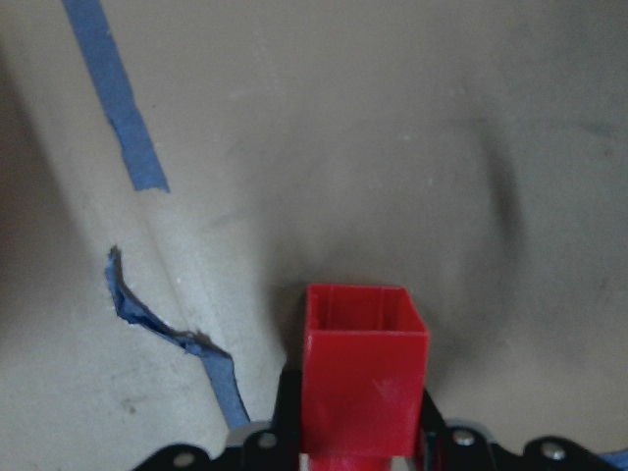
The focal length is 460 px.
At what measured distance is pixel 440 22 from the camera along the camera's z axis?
4.95 inches

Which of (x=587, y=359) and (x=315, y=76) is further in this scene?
(x=587, y=359)

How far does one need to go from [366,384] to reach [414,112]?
76 millimetres

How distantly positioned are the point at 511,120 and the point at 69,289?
146mm

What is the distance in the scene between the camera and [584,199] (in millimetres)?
137

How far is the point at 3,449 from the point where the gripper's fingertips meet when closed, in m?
0.12

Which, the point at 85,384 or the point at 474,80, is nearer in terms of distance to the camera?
the point at 474,80

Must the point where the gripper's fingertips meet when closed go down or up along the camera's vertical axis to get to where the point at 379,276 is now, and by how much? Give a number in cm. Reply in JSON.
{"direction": "up", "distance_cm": 4.5}

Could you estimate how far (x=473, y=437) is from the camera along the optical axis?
113mm

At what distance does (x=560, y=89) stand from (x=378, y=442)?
0.11 metres

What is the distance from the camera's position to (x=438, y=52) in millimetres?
128

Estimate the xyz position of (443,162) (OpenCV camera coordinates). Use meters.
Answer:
(0.038, -0.022, 0.135)

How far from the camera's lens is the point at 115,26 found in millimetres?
127

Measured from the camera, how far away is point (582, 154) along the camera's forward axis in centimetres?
13.4

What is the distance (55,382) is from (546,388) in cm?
16.5

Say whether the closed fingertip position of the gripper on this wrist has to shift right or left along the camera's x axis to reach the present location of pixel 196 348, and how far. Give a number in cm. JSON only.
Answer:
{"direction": "left", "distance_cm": 5.1}

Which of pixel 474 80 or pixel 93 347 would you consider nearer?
pixel 474 80

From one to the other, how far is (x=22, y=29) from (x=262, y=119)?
7.2 cm

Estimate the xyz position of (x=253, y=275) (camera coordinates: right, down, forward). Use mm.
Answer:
(-20, 13, 144)

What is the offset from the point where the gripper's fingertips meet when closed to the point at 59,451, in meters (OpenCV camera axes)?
(-0.103, 0.019, 0.001)

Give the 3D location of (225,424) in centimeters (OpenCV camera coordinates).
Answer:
(-3.1, 6.5, 15.7)

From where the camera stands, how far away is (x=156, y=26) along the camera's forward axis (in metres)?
0.13

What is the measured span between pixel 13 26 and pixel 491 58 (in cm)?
13.5

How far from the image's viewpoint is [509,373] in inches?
5.96

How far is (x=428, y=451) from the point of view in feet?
0.38
